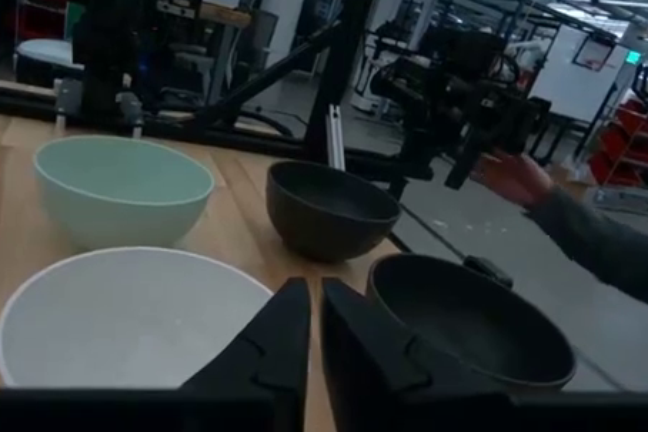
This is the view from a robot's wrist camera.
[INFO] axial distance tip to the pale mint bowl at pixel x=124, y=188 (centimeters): 37.0
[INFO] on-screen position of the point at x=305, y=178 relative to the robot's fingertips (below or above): above
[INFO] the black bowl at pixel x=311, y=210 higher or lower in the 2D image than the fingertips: higher
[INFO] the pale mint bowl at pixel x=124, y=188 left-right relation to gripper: left
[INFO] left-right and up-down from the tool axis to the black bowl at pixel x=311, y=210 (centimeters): 2.1 to the right; 8.6 down
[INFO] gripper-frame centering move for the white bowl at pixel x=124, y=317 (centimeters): 10.8 to the left; 10.0 down
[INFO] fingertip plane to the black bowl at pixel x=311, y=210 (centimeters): 32.8
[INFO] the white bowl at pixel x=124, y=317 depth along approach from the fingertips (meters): 0.157
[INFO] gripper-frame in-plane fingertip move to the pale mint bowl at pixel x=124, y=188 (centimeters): 17.3 to the left; 7.6 down
